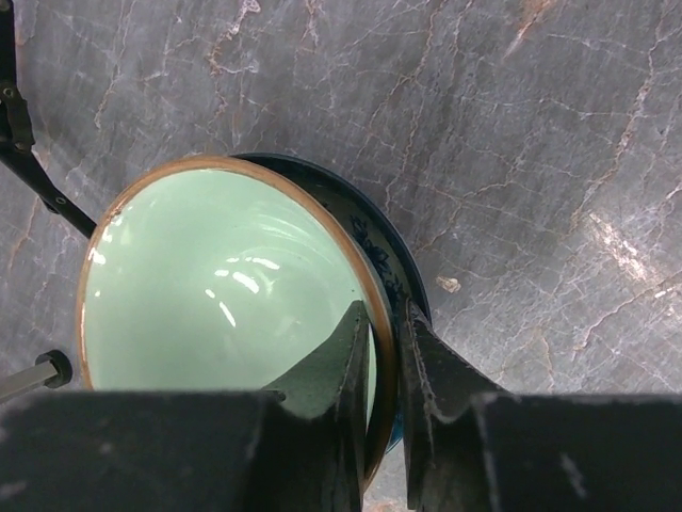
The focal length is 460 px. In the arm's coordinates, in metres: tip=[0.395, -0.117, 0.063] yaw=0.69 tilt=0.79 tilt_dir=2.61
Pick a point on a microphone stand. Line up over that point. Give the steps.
Microphone stand: at (4, 128)
Spot straight below the gripper: (426, 278)
Gap right in the picture ≈ -0.214 m
Gap up in the picture ≈ 0.068 m
Picture right, in the arm's axes = (cos(yaw), sin(yaw)) = (cos(0.69), sin(0.69)) = (0.771, 0.637)
Picture up, in the arm's axes = (-sin(yaw), cos(yaw)) = (-0.637, 0.771)
Move = gap right × picture right + gap up × picture up = -0.214 × (0.771, 0.637) + 0.068 × (-0.637, 0.771) = (-0.208, -0.084) m
New position = tip + move = (0.395, -0.117) + (-0.208, -0.084) = (0.187, -0.201) m
Length of the move = √((-0.208)² + (-0.084)²) = 0.224 m
Lined up already (within 0.02 m)? 0.224 ≥ 0.02, so no
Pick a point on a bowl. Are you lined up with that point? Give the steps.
Bowl: at (217, 289)
Spot straight below the gripper: (426, 278)
Gap right in the picture ≈ -0.065 m
Gap up in the picture ≈ 0.002 m
Picture right, in the arm's axes = (cos(yaw), sin(yaw)) = (cos(0.69), sin(0.69)) = (0.771, 0.637)
Picture up, in the arm's axes = (-sin(yaw), cos(yaw)) = (-0.637, 0.771)
Move = gap right × picture right + gap up × picture up = -0.065 × (0.771, 0.637) + 0.002 × (-0.637, 0.771) = (-0.051, -0.040) m
New position = tip + move = (0.395, -0.117) + (-0.051, -0.040) = (0.344, -0.157) m
Length of the move = √((-0.051)² + (-0.040)²) = 0.065 m
Lined up (within 0.02 m)? 0.065 ≥ 0.02, so no
